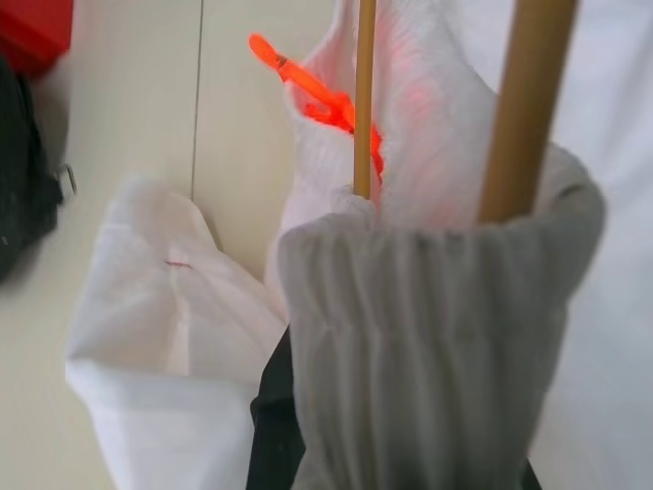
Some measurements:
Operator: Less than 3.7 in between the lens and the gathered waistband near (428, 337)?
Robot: yes
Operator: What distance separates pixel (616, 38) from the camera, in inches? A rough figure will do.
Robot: The camera is 6 in from pixel (616, 38).
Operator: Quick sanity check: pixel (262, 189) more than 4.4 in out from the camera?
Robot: yes
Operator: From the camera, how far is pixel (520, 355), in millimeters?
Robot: It's 66 mm away.
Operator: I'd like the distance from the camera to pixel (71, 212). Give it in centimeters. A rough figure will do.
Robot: Maybe 34 cm.
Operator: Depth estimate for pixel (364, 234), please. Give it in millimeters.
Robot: About 66 mm.
